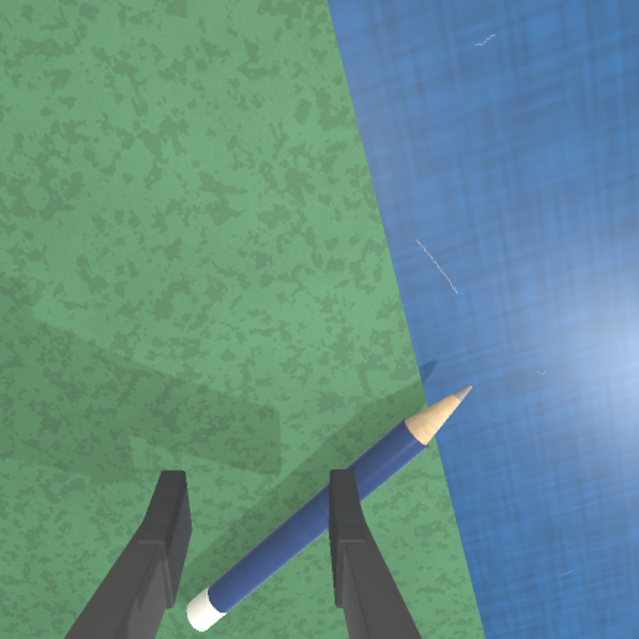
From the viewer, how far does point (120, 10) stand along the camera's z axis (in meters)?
0.101

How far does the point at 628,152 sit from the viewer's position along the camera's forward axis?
0.413 feet

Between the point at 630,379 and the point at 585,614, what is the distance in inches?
4.00

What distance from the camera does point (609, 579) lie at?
0.607 ft

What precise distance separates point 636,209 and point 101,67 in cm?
13.5

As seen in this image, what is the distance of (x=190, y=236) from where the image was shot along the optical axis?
0.394 ft

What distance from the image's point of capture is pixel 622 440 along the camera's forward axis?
0.161m

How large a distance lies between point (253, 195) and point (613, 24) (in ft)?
0.295

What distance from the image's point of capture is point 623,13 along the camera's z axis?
0.114 metres

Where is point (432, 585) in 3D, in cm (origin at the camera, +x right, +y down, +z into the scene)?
(3.9, 9.4, 17.5)

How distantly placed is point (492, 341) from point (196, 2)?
113 millimetres

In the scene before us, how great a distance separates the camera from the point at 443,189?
0.408ft

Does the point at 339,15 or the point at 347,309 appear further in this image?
the point at 347,309

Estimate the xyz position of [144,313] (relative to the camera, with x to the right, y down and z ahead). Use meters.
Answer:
(-0.047, -0.002, 0.126)

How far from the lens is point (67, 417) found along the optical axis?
0.136 m
